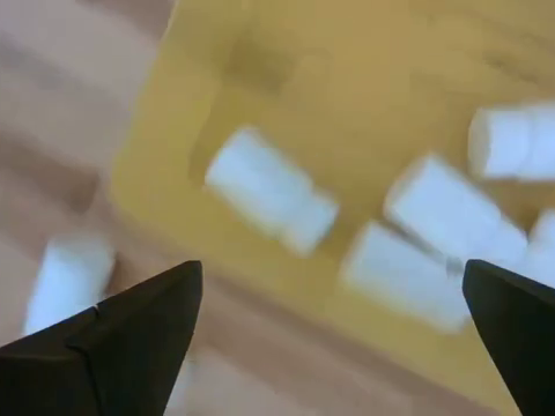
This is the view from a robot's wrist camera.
Work out whether point x=394, y=328 or point x=520, y=332 is the more distant one.
(a) point x=520, y=332
(b) point x=394, y=328
b
How far is point x=407, y=239 from where the picture was taken?
(a) 8 inches
(b) 4 inches
(c) 5 inches
(d) 3 inches
a
What's the length of the vector from point x=407, y=239 to point x=137, y=91?
(a) 14 inches
(b) 27 inches
(c) 7 inches
(d) 51 inches
c
Compute the depth of point x=298, y=36 in camera coordinates.
(a) 9 inches
(b) 4 inches
a
Give me the direct distance from point x=298, y=36 to point x=520, y=332.
(a) 8 inches
(b) 16 inches
a
What's the depth to point x=406, y=101?
(a) 8 inches
(b) 4 inches
(c) 17 inches
(d) 2 inches
a
How far away does point x=333, y=102 sit from the point where this was shot?
(a) 14 inches
(b) 9 inches
b
Work out how far point x=137, y=91 is from the camera's viewpoint.
(a) 10 inches
(b) 4 inches
a
